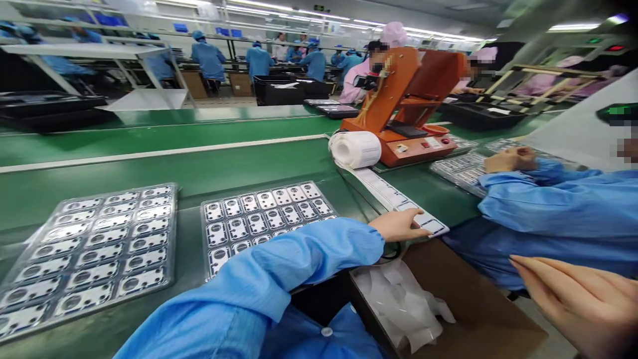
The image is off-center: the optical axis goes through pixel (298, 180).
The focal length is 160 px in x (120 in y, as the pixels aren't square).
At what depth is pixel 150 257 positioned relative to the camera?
30.6 centimetres

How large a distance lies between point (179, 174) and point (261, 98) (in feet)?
6.004

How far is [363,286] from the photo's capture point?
2.164 feet

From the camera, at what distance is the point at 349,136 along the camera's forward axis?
528mm

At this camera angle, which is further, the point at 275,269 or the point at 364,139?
the point at 364,139

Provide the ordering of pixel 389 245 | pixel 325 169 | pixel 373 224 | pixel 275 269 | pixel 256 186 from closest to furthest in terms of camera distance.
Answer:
pixel 275 269 < pixel 373 224 < pixel 389 245 < pixel 256 186 < pixel 325 169

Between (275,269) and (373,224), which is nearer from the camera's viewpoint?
(275,269)

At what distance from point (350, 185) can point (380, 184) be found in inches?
3.79

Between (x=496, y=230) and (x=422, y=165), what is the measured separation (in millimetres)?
410

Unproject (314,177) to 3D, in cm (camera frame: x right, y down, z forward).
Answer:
(5.4, -1.5, 54.7)

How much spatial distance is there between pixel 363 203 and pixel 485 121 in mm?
1940

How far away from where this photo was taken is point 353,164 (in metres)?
0.543

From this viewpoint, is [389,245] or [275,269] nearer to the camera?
[275,269]

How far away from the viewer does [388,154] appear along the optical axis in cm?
55.8

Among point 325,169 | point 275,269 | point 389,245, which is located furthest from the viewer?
point 325,169

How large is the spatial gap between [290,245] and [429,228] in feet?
1.343

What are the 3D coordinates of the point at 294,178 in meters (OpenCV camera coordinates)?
(-0.015, -0.009, 0.538)

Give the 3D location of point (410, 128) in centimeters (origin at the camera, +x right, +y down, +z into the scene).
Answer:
(44.7, -27.8, 63.4)

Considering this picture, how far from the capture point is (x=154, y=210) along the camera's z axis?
382mm

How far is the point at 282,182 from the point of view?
0.506m

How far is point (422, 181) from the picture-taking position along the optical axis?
598 millimetres

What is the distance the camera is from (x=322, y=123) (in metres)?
1.072

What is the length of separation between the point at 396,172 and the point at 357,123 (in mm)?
308
